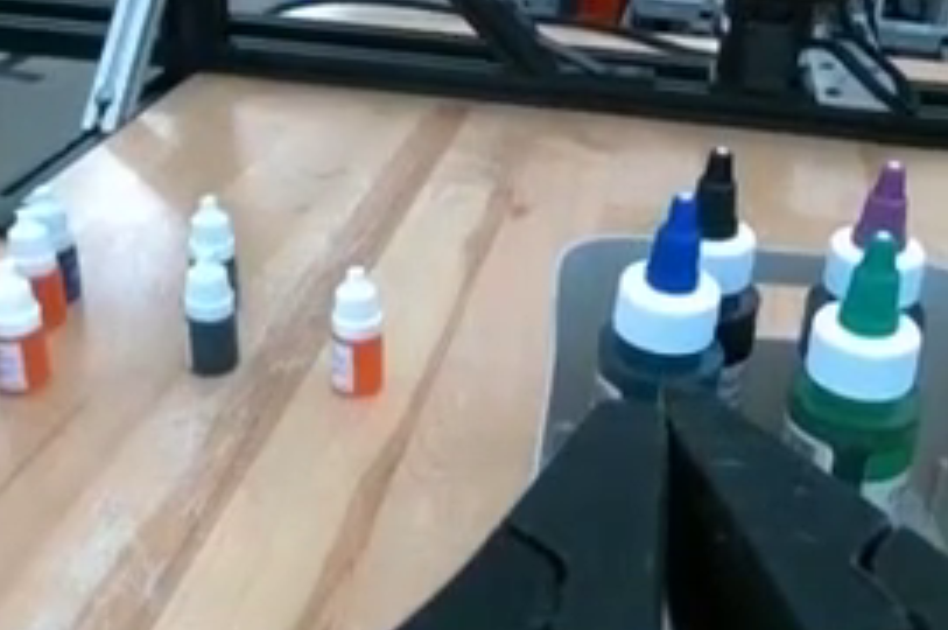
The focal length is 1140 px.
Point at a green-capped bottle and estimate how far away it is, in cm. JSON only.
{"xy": [858, 407], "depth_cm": 28.9}
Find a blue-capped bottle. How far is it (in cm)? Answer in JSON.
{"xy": [655, 344], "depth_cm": 29.9}
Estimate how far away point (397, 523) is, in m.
0.359
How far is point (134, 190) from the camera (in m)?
0.567
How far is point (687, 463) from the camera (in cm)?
8.6
